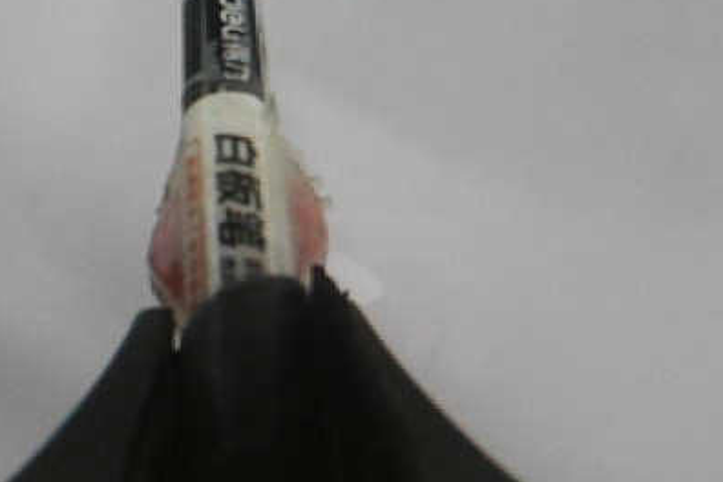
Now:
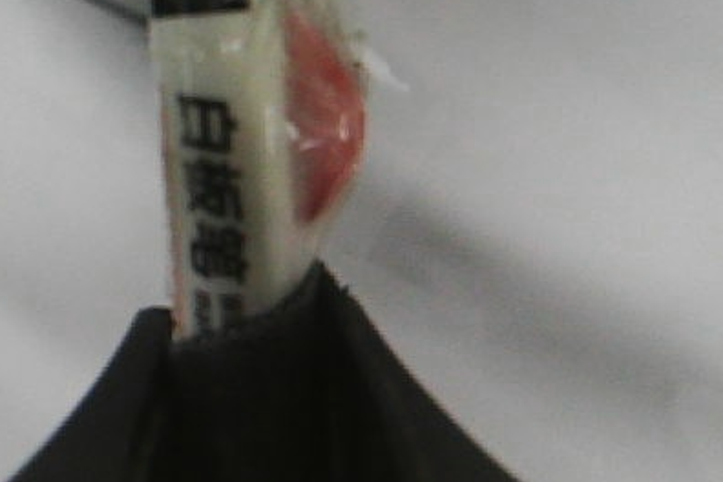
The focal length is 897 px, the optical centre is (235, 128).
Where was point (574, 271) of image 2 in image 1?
[400, 87]
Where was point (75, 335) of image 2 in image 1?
[128, 273]
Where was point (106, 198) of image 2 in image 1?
[150, 141]
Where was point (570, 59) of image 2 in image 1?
out of view
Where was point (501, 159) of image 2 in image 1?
[353, 31]
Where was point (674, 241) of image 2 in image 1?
[436, 50]
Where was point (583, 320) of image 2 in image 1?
[411, 119]
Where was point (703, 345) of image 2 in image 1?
[466, 110]
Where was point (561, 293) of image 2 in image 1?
[398, 105]
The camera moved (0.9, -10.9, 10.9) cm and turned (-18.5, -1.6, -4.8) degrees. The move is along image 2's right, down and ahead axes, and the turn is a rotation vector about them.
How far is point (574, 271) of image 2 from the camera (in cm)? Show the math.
In image 1: (400, 87)
Lens distortion: small
With the camera's turn undone = (400, 87) rotated by (18.5, 1.6, 4.8) degrees = (454, -202)
Parallax in y = -202 - 271 = -473 px
Pixels from centre = -202 - 128 = -330 px
Depth = (focal length · move down - pixels from centre · move ahead) / parallax = (897 · (-10.9) - (-330) · 10.9) / (-473) = (-9777.3 - (-3597)) / (-473) = -6180.3 / (-473) = 13.1 cm
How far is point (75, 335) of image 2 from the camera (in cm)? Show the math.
In image 1: (128, 273)
Lens distortion: small
With the camera's turn undone = (128, 273) rotated by (18.5, 1.6, 4.8) degrees = (154, -27)
Parallax in y = -27 - 335 = -362 px
Pixels from centre = -27 - 128 = -155 px
Depth = (focal length · move down - pixels from centre · move ahead) / parallax = (897 · (-10.9) - (-155) · 10.9) / (-362) = (-9777.3 - (-1689.5)) / (-362) = -8087.8 / (-362) = 22.3 cm
